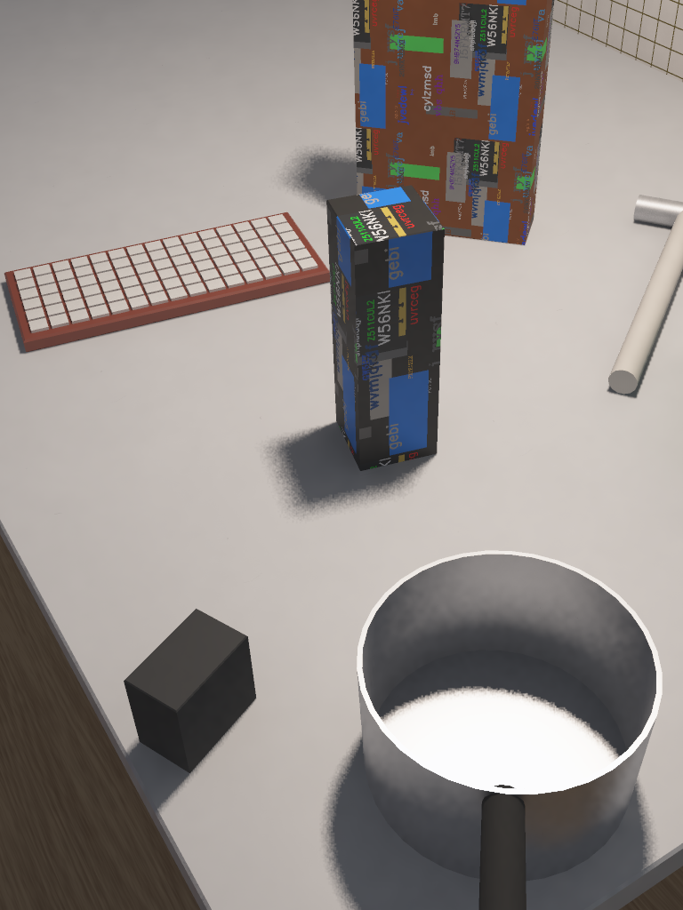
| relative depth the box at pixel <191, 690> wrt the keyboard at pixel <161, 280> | -43.2 centimetres |
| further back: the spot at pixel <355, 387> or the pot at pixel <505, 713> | the spot at pixel <355, 387> |
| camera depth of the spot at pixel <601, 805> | 58.9 centimetres |
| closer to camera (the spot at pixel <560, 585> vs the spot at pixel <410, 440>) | the spot at pixel <560, 585> |
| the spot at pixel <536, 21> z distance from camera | 98.6 centimetres |
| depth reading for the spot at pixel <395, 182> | 113.1 centimetres |
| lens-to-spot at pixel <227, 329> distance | 103.9 centimetres |
